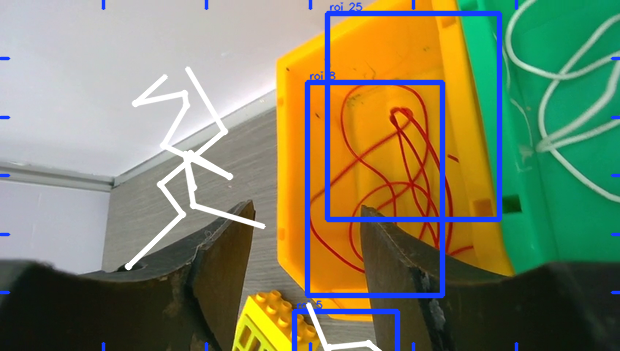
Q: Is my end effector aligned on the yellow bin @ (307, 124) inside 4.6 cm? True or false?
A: true
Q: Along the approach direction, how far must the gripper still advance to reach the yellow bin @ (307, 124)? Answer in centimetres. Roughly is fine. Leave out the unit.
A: 9
